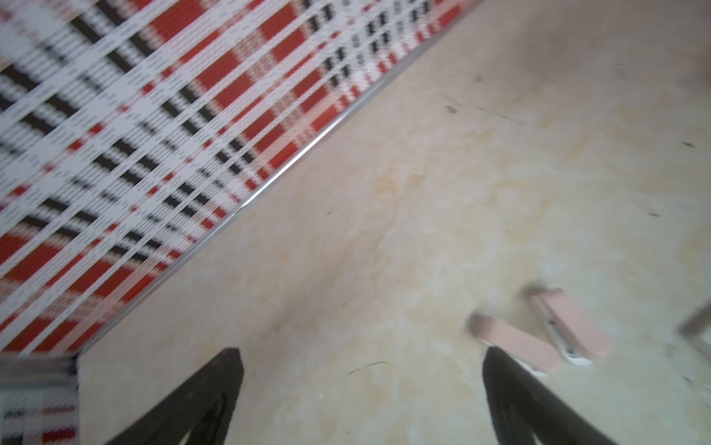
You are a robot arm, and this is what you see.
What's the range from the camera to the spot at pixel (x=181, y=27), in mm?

Somewhere near 322 mm.

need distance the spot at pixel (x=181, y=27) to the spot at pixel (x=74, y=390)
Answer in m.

Best guess: 0.57 m.

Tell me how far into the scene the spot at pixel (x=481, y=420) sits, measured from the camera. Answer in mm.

Depth: 245 mm.

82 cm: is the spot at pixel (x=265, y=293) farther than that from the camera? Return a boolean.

False

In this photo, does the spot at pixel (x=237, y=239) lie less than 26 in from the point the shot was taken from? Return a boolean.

True

